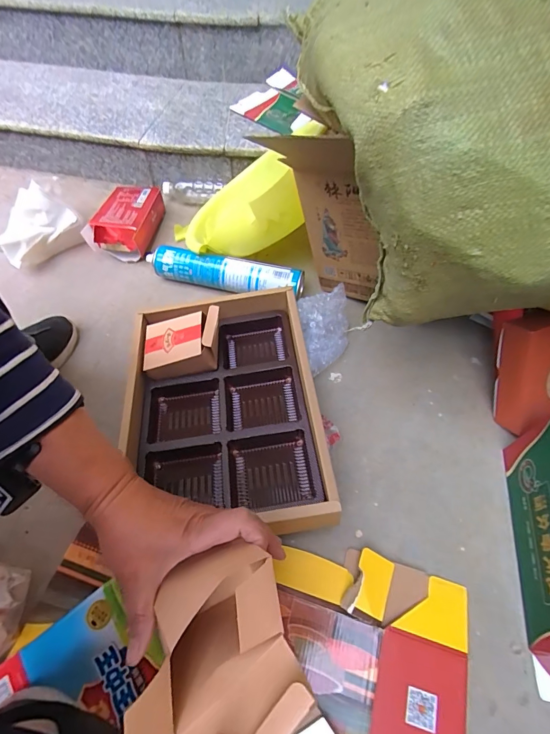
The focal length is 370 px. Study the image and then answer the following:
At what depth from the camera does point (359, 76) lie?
1.019ft

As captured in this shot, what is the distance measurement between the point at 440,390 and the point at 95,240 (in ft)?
2.400

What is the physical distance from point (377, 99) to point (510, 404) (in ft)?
1.531

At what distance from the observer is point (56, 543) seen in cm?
52.2

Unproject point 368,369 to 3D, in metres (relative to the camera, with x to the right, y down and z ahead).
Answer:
(0.168, 0.004, 0.662)

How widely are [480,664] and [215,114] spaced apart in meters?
1.176

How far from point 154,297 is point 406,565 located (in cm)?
62.4

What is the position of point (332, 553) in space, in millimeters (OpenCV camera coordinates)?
(77, 249, 493)

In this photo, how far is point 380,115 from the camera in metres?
0.296

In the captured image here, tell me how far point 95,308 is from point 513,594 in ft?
2.688

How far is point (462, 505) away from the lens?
0.523 meters

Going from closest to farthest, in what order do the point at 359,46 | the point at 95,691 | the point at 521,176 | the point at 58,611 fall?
the point at 521,176
the point at 359,46
the point at 95,691
the point at 58,611

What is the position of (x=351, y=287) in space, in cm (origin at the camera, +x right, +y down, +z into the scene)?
(14.6, -15.1, 70.3)

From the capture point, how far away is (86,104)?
0.926 metres

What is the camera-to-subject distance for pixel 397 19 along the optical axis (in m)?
0.309

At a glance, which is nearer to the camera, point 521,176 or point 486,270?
point 521,176

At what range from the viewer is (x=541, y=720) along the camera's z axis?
1.323 ft

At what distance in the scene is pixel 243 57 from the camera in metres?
0.949

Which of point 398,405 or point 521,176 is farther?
point 398,405

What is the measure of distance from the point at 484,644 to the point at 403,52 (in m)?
0.615

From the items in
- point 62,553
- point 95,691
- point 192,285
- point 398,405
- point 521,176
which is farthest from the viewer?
point 192,285

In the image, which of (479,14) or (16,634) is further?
(16,634)

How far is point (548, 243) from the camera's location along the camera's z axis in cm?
29.3
